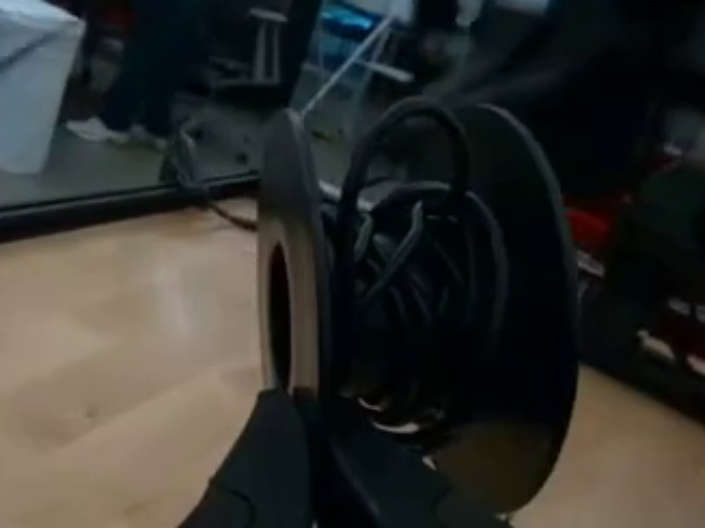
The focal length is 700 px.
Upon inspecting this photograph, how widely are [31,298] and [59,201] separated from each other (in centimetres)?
12.1

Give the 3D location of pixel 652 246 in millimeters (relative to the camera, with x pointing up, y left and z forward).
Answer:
(12, -235, 593)

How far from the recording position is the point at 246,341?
0.445 meters

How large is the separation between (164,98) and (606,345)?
3178mm

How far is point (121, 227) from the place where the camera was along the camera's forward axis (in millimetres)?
535

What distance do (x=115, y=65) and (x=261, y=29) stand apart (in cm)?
79.3

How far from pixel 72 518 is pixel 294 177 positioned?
0.680 feet

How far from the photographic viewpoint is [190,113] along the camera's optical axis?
371.5 cm

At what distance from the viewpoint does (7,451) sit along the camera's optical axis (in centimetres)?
27.5

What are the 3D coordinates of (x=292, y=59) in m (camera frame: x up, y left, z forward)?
(1.116, 0.343, 3.886)

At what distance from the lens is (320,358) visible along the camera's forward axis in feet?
0.350

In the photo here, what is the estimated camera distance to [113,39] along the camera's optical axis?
11.176 feet

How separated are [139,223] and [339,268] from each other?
47.3cm

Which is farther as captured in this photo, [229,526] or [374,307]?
[374,307]

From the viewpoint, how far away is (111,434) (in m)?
0.312

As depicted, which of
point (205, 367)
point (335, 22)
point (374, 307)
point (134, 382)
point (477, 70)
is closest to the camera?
point (374, 307)

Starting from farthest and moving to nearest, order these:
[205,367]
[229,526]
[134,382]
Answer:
[205,367] > [134,382] > [229,526]

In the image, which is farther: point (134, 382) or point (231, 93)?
point (231, 93)

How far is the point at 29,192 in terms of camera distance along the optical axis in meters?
2.514

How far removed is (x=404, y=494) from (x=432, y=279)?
0.189ft

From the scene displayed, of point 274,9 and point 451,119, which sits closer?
point 451,119

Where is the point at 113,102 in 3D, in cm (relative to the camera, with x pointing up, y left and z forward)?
(79.1, 117.0, 333.1)

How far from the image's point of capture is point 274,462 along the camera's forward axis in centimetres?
7.9
